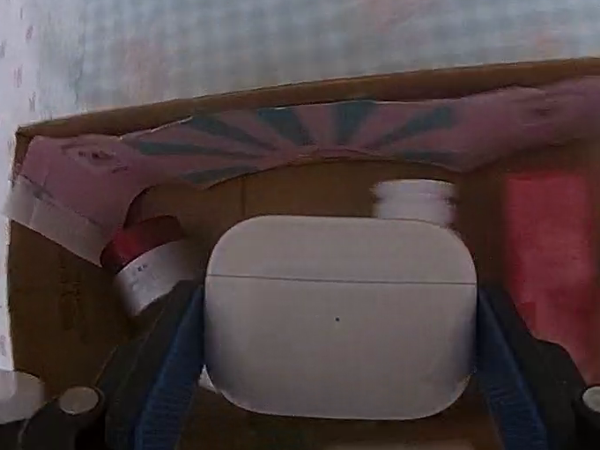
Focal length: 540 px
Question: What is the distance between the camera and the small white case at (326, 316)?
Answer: 3.8 inches.

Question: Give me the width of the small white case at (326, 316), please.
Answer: 2.1 inches.

